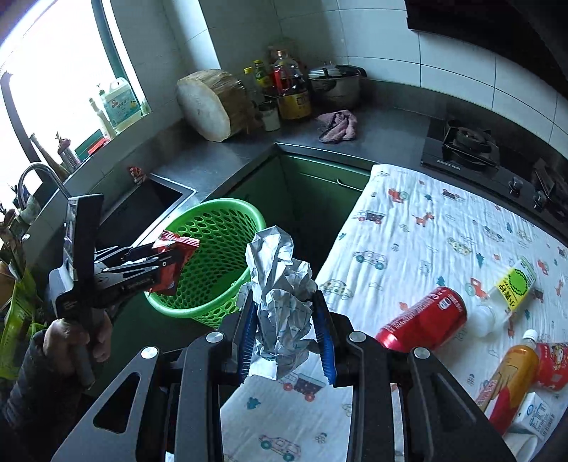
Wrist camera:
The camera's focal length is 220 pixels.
Need the camera-distance difference: the printed white cloth @ (426, 242) minus the point at (398, 366).
23.8 centimetres
Need the camera-distance difference: the point at (408, 274) minus the red can @ (422, 320).
9.6 centimetres
Need the camera-distance difference: the point at (213, 96) minus the crumpled paper ball @ (280, 284).
44.9 centimetres
Need the camera-distance difference: the point at (168, 174) minus the point at (292, 290).
59.1 centimetres
Need the camera-distance difference: the point at (258, 170) minus the point at (116, 263).
42.2 centimetres
How much distance lies between the crumpled paper ball @ (280, 284) and the printed white cloth @ (426, 242), point to point?
30.9 centimetres
